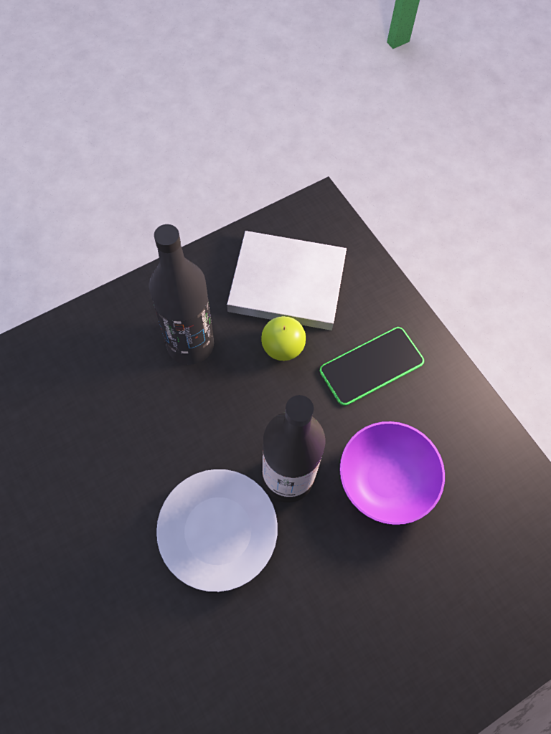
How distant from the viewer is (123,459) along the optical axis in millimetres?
990

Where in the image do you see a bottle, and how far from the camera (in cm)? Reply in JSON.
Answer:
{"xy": [181, 300], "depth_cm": 87.4}

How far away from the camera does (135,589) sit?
3.014 feet

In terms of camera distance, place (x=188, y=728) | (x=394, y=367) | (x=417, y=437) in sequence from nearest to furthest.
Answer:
(x=188, y=728), (x=417, y=437), (x=394, y=367)

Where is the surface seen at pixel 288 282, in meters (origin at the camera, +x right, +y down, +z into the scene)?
(0.022, -0.138, 1.087)

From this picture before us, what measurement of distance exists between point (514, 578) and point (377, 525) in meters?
0.203

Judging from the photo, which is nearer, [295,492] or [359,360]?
[295,492]

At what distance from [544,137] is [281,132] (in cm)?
89.9

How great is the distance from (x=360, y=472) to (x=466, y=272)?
125.7cm

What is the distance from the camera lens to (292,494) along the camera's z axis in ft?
3.033

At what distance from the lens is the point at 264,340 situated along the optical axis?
1023mm

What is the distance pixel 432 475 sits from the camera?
0.968 metres

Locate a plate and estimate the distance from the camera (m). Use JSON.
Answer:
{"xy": [217, 530], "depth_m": 0.949}

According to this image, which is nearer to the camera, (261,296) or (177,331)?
(177,331)

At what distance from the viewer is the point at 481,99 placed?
2.346 metres

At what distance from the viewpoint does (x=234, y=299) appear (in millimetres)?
1071

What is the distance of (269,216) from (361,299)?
225mm

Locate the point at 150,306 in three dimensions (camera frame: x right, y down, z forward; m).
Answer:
(-0.205, -0.099, 1.092)

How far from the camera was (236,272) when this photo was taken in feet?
3.581
